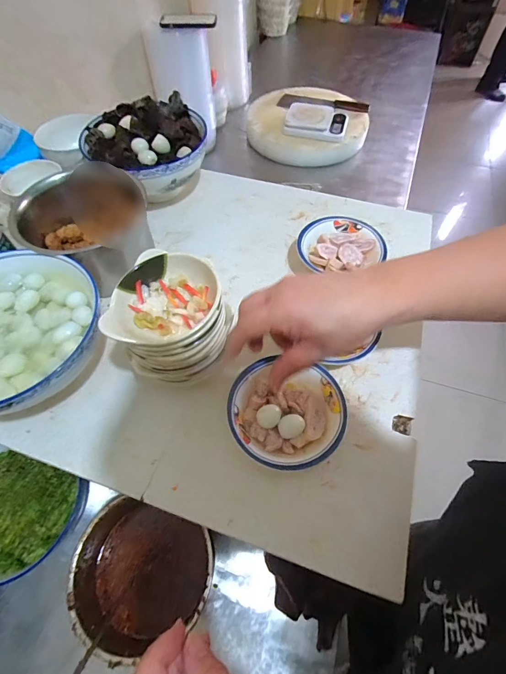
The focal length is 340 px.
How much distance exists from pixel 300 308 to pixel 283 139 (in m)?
1.033

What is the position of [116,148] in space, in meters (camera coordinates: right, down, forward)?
(-0.218, -0.301, 0.534)

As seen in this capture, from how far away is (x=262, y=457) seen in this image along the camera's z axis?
338 mm

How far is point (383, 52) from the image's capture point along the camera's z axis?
1.632 metres

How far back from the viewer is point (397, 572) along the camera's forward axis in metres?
0.318

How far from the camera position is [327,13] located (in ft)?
5.953

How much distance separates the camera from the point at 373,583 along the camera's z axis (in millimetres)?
315

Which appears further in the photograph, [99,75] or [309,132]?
[309,132]

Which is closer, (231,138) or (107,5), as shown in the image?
(107,5)

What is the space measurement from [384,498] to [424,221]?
46.0 cm

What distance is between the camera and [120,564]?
465 millimetres

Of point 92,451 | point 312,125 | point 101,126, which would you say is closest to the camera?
point 92,451

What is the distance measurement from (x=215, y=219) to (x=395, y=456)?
1.493 feet

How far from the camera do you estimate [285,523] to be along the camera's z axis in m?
0.342

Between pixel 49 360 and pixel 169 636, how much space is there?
0.904ft

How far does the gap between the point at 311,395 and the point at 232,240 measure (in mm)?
299

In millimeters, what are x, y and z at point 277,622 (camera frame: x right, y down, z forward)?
(36, 407, 478)

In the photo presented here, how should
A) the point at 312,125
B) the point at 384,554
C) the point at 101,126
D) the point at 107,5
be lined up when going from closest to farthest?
1. the point at 384,554
2. the point at 101,126
3. the point at 107,5
4. the point at 312,125

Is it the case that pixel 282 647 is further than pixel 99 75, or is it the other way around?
pixel 99 75

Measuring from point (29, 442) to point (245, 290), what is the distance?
336 mm

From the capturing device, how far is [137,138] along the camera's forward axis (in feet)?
1.753

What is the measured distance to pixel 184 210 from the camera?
0.592m

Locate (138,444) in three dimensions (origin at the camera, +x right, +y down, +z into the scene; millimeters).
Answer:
(-131, 123, 382)
